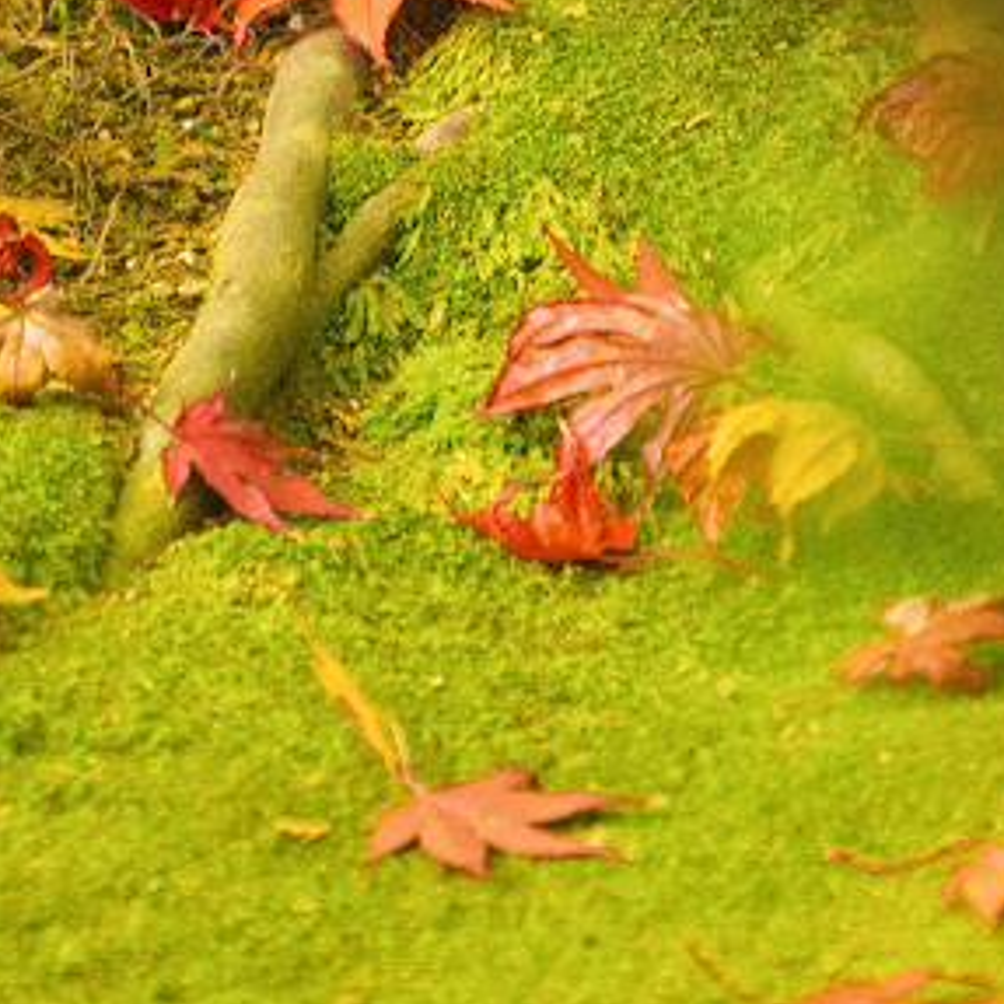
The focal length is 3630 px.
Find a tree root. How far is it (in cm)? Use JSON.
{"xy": [250, 281], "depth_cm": 80.5}
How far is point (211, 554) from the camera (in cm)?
74.2
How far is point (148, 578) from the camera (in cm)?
73.8
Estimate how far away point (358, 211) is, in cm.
84.0
